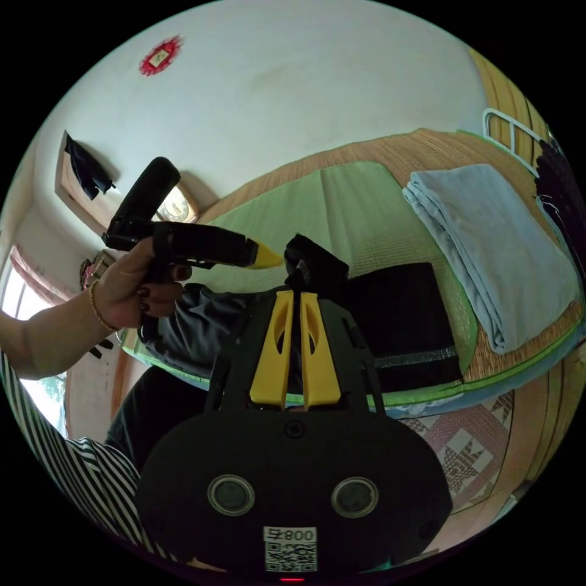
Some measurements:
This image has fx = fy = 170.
real distance pixel [350, 279] to pixel [199, 281]:
0.60 meters
depth of pixel [199, 281]:
0.66 meters
distance camera to pixel [257, 384]:
0.06 meters
d_depth(pixel [350, 279], pixel [334, 382]):
0.27 meters
Distance (pixel [260, 389], pixel [285, 433]):
0.02 meters
